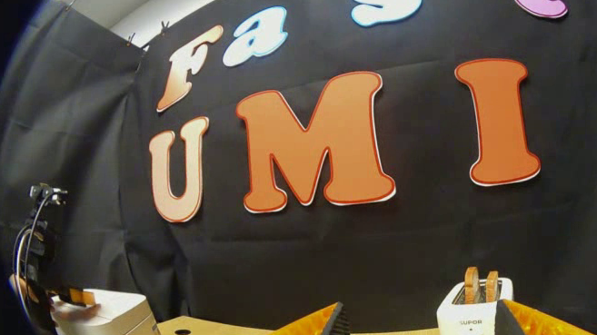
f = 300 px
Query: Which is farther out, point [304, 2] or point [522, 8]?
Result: Point [304, 2]
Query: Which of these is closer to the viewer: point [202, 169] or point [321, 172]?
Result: Point [321, 172]
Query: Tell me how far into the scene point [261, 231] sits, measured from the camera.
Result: Roughly 761 mm
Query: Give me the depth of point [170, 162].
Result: Roughly 946 mm
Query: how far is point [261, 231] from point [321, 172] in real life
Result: Roughly 247 mm
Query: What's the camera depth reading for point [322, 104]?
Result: Roughly 702 mm
